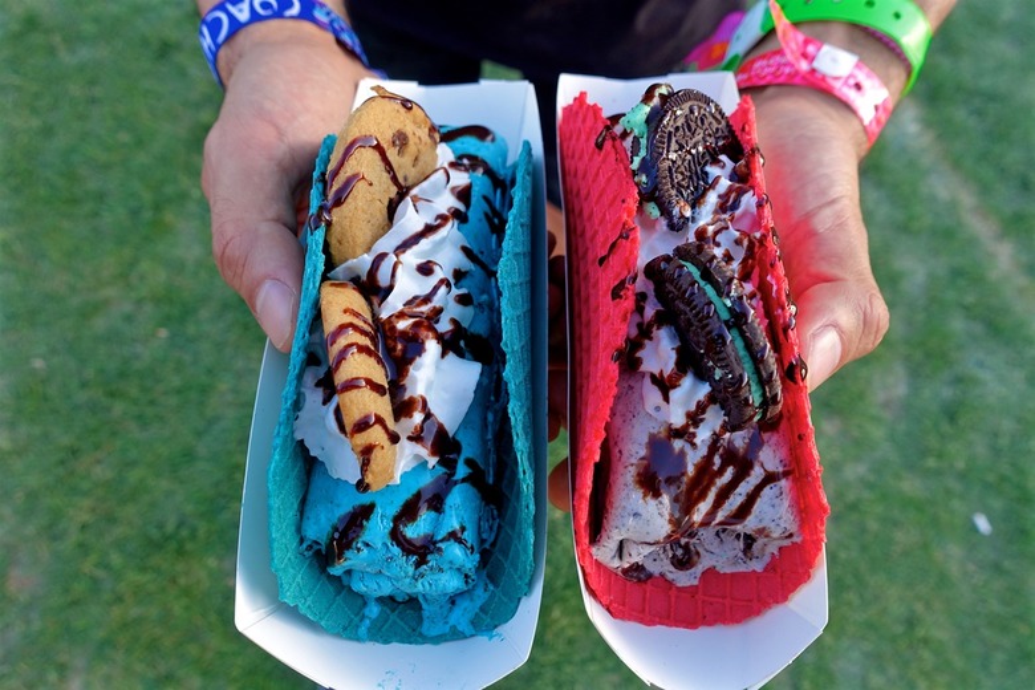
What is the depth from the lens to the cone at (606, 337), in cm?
19.6
